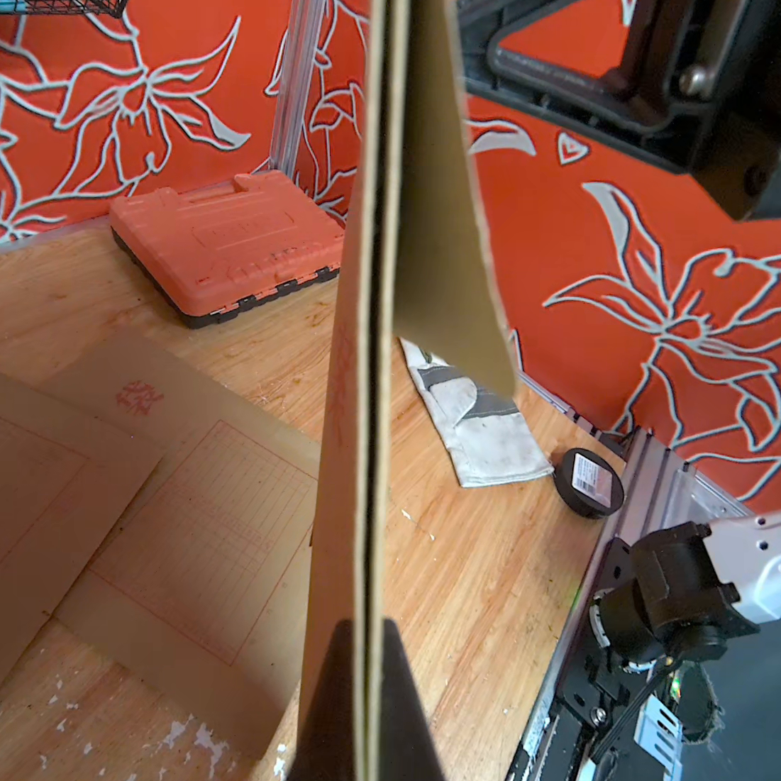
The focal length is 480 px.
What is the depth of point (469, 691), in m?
0.405
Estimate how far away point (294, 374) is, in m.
0.564
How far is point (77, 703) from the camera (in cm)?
32.5
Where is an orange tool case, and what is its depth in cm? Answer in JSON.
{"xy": [232, 243], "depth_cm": 59.2}
